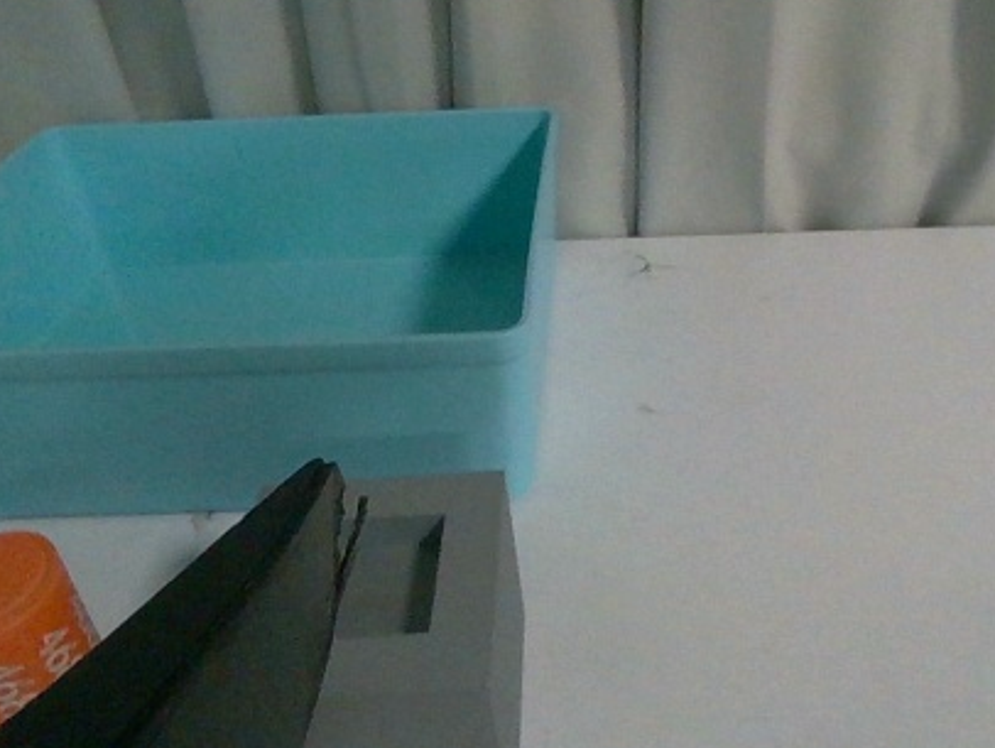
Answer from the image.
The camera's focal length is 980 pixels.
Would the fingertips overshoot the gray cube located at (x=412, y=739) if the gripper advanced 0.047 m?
Nope.
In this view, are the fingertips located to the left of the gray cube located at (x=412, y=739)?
Nope.
